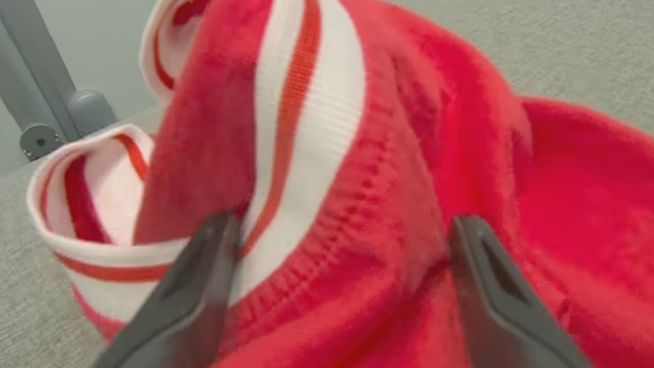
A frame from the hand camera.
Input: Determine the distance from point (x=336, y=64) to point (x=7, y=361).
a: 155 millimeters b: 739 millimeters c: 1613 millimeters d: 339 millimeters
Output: a: 155 millimeters
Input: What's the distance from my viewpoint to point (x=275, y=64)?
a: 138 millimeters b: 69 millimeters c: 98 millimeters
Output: c: 98 millimeters
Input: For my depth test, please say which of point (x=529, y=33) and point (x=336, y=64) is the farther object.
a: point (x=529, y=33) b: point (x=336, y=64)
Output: a: point (x=529, y=33)
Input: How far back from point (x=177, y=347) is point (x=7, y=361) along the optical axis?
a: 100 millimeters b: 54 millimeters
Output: a: 100 millimeters
